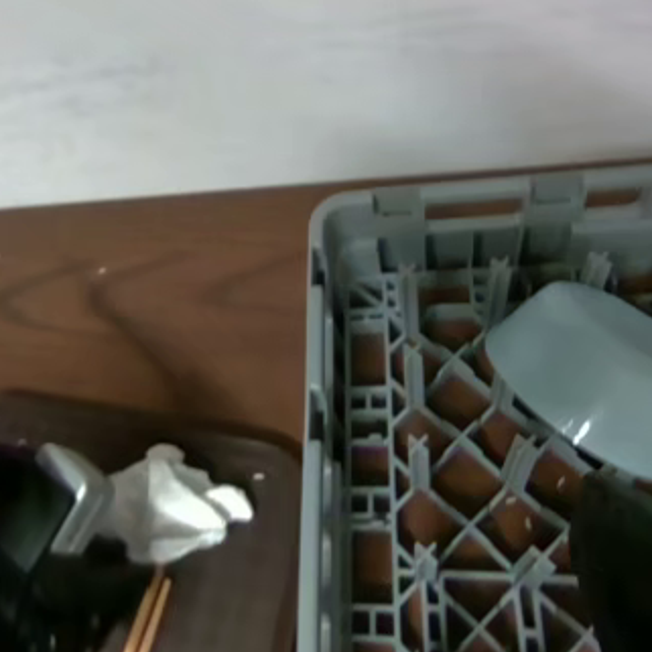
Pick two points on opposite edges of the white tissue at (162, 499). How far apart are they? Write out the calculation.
Physical size ≈ 6.6 cm
Edges: (138, 464), (197, 549)
Apparent size = √((197 − 138)² + (549 − 464)²) = 103 px
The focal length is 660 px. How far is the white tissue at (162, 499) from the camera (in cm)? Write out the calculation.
Distance = focal length × physical size ÷ apparent size = 660 × 6.6 ÷ 103 = 42.3 cm
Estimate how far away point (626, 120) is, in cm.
47.0
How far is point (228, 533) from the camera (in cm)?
43.0
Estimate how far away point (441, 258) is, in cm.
46.2
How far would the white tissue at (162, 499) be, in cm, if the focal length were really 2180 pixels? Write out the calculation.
Distance = focal length × physical size ÷ apparent size = 2180 × 6.6 ÷ 103 = 139.7 cm
